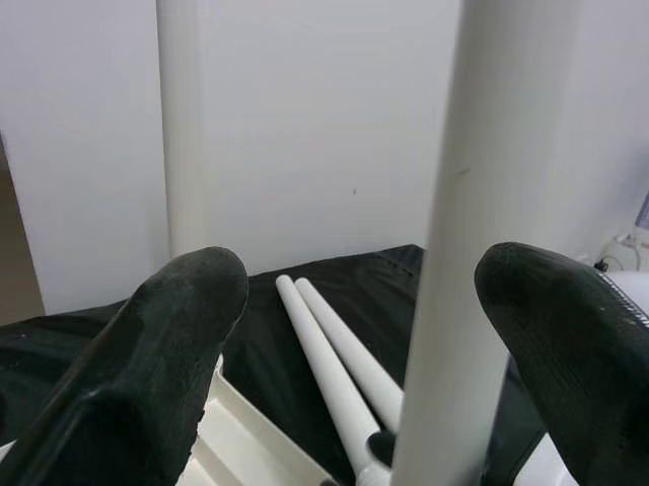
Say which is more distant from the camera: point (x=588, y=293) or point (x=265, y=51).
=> Point (x=265, y=51)
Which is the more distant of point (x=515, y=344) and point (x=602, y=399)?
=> Point (x=515, y=344)
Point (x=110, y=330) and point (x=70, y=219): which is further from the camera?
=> Point (x=70, y=219)
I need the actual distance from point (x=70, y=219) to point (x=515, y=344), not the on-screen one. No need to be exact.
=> 0.50 m
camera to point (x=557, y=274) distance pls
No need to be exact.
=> 0.08 m
